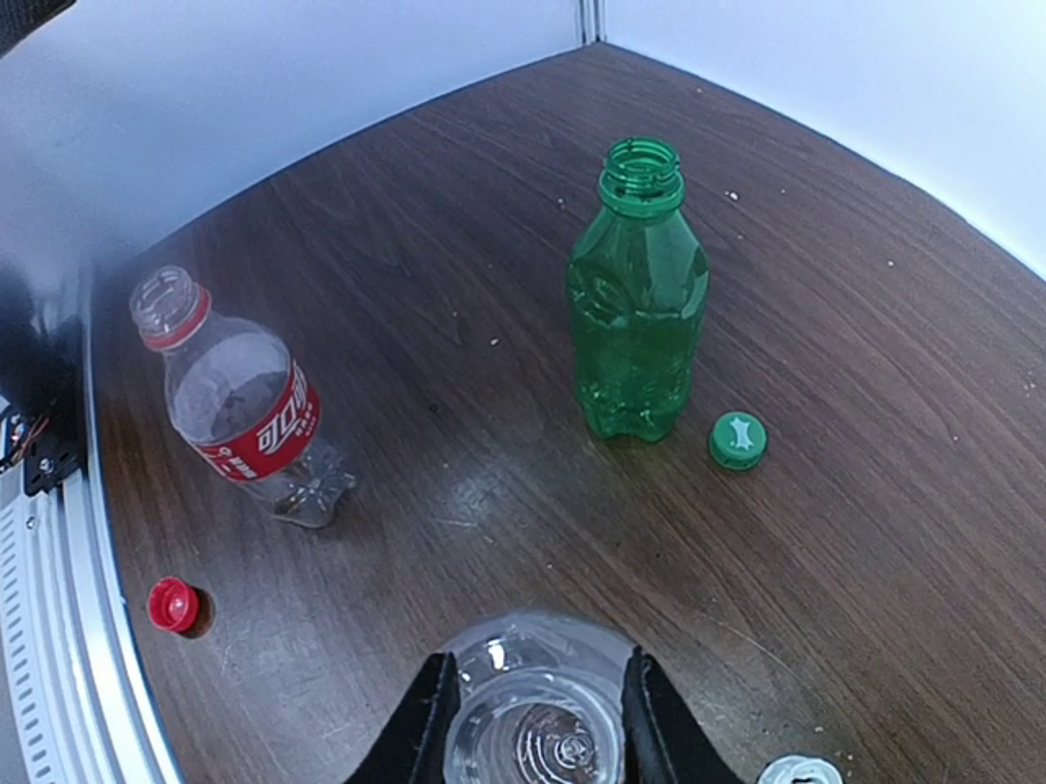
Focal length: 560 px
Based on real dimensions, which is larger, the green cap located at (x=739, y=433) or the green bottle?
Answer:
The green bottle
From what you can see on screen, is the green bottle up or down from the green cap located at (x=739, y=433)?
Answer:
Up
